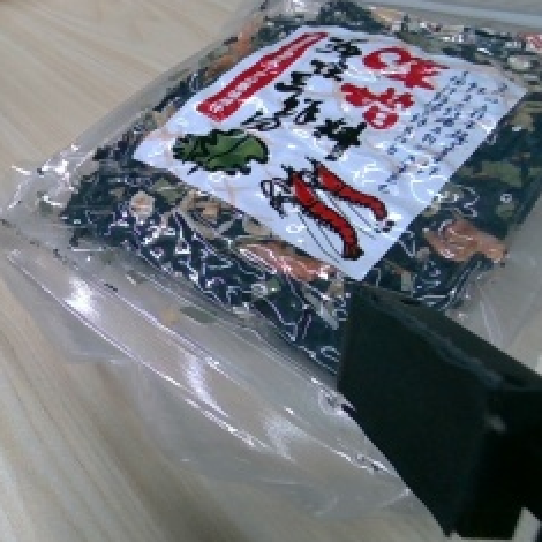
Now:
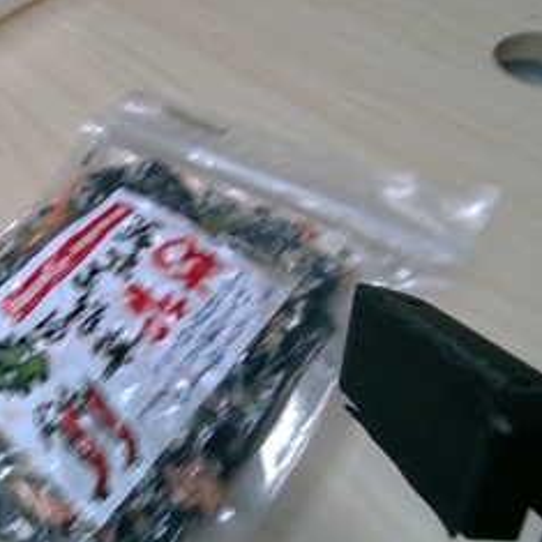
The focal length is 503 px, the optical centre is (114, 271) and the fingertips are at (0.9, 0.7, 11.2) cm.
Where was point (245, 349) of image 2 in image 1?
[491, 130]
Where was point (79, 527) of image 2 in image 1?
[333, 282]
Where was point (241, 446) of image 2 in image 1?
[512, 208]
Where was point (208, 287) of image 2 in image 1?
[433, 83]
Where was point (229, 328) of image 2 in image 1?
[468, 113]
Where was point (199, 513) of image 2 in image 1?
[482, 262]
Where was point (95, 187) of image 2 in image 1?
[276, 28]
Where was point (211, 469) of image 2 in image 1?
[480, 228]
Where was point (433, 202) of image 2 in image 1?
out of view
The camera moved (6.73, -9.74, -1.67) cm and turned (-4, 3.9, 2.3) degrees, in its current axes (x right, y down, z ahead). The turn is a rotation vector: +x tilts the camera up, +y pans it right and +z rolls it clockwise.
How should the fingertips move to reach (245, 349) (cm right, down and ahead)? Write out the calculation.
Same point in image 1: (491, 130)
Lens distortion: small
Corrected for the turn = (491, 130) rotated by (4, -3.9, -2.3) degrees = (441, 85)
Parallax in y = 85 - 349 = -264 px
Pixels from centre = 85 - 271 = -186 px
Depth = (focal length × move down - pixels from centre × move ahead) / parallax = (503 × (-9.74) - (-186) × (-1.67)) / (-264) = (-4899.22 - 310.62) / (-264) = -5209.84 / (-264) = 19.7 cm
Right of the camera = (x - centre x) × depth / focal length = (245 - 114) × 19.7 / 503 = 5.1 cm
Down from the camera = (y - centre y) × depth / focal length = (349 - 271) × 19.7 / 503 = 3.1 cm
From the fingertips = (right, down, depth) - fingertips = (5.1, 3.1, 19.7) - (0.9, 0.7, 11.2) = (4.2, 2.4, 8.5) cm
Would the fingertips close on that exact spot? no
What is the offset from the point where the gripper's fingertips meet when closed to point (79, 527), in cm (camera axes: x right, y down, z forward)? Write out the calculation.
Same point in image 1: (333, 282)
Lens distortion: small
Corrected for the turn = (333, 282) rotated by (4, -3.9, -2.3) degrees = (293, 239)
Parallax in y = 239 - 527 = -288 px
Pixels from centre = 239 - 271 = -32 px
Depth = (focal length × move down - pixels from centre × move ahead) / parallax = (503 × (-9.74) - (-32) × (-1.67)) / (-288) = (-4899.22 - 53.44) / (-288) = -4952.66 / (-288) = 17.2 cm
Right of the camera = (x - centre x) × depth / focal length = (79 - 114) × 17.2 / 503 = -1.2 cm
Down from the camera = (y - centre y) × depth / focal length = (527 - 271) × 17.2 / 503 = 8.8 cm
From the fingertips = (right, down, depth) - fingertips = (-1.2, 8.8, 17.2) - (0.9, 0.7, 11.2) = (-2.1, 8.1, 6.0) cm
Would the fingertips close on that exact spot? no
